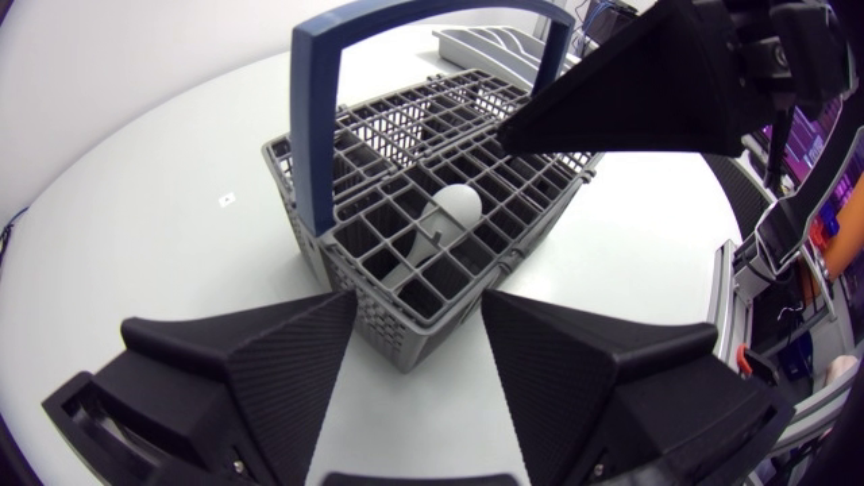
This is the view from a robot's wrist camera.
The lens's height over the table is twenty-three centimetres.
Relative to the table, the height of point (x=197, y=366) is eighteen centimetres.
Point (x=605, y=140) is nineteen centimetres above the table.
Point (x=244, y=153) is zero centimetres above the table.
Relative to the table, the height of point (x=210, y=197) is zero centimetres.
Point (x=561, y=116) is nineteen centimetres above the table.
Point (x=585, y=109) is nineteen centimetres above the table.
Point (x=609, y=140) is nineteen centimetres above the table.
